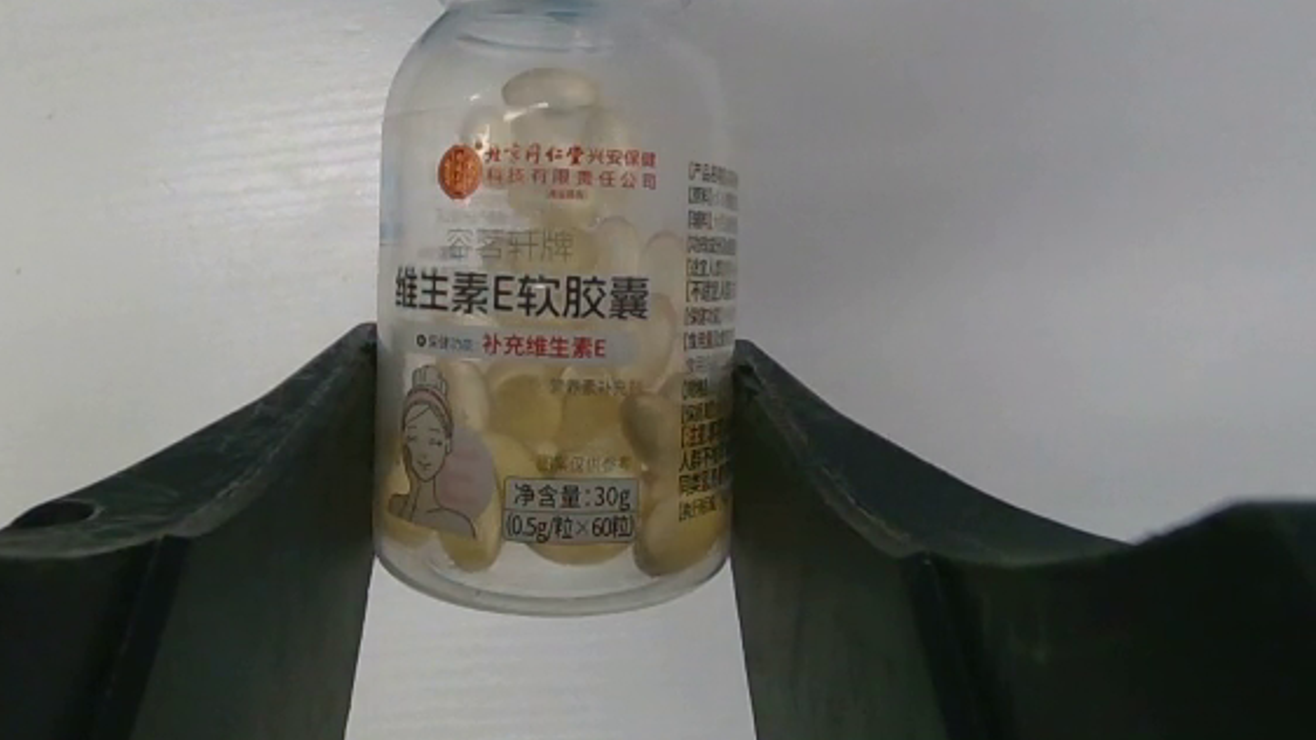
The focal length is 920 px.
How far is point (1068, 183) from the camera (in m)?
0.222
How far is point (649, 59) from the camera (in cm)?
11.6
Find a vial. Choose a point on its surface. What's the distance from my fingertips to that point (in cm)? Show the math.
Where the fingertips would meet: pixel (553, 355), depth: about 14.9 cm
Vial: pixel (558, 197), depth: about 10.8 cm
Ahead = object depth - fingertip depth = 10.8 - 14.9 = -4.1 cm
Right of the fingertips: about 0.1 cm
Down from the fingertips: about -2.3 cm
Straight-line distance = sqrt(ahead^2 + right^2 + down^2) = sqrt((-4.1)^2 + 0.1^2 + (-2.3)^2) = 4.7 cm
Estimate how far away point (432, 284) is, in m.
0.112
